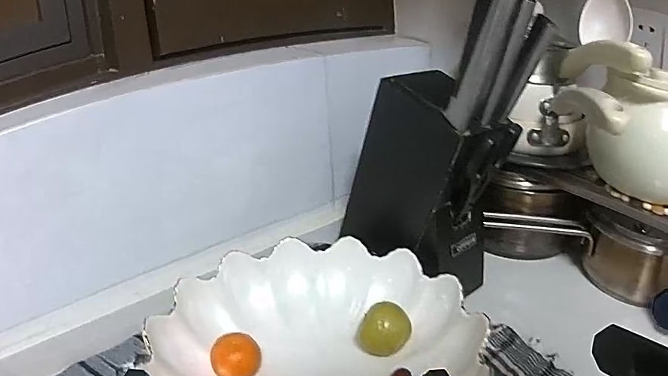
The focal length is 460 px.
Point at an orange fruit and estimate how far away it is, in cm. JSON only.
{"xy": [234, 355], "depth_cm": 38.8}
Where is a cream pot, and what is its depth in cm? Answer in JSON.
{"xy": [651, 144], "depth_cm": 32.8}
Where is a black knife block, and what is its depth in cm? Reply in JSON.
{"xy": [418, 168], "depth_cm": 40.7}
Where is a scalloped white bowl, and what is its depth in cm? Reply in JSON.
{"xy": [300, 301], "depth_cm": 46.9}
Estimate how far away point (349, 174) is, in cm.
58.0
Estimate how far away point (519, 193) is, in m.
0.49
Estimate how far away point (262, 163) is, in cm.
50.0
